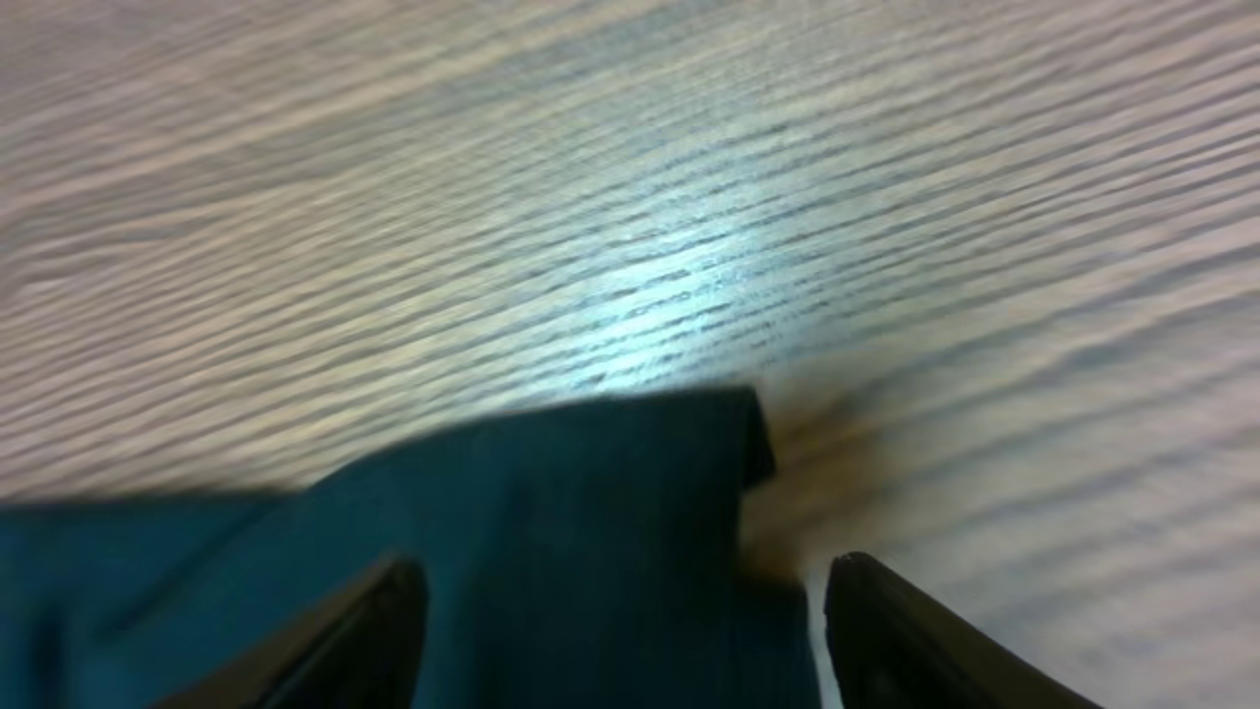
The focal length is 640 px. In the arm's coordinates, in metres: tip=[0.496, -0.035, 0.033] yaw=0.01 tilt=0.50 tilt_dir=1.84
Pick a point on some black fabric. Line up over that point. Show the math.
Black fabric: at (562, 509)
Where the gripper would land: (650, 528)
Error right in the image ≈ -0.019 m
Error up in the image ≈ 0.003 m
Image right, in the arm's axes = (cos(yaw), sin(yaw)) = (cos(0.01), sin(0.01)) = (1.000, 0.010)
Image up, in the arm's axes = (-sin(yaw), cos(yaw)) = (-0.010, 1.000)
Move = error right * image right + error up * image up = -0.019 * (1.000, 0.010) + 0.003 * (-0.010, 1.000) = (-0.019, 0.003) m
Target = tip + move = (0.496, -0.035) + (-0.019, 0.003) = (0.477, -0.032) m
Length of the move = sqrt((-0.019)^2 + 0.003^2) = 0.019 m
Lined up before the move (within 0.02 m)? 0.019 < 0.02, so yes
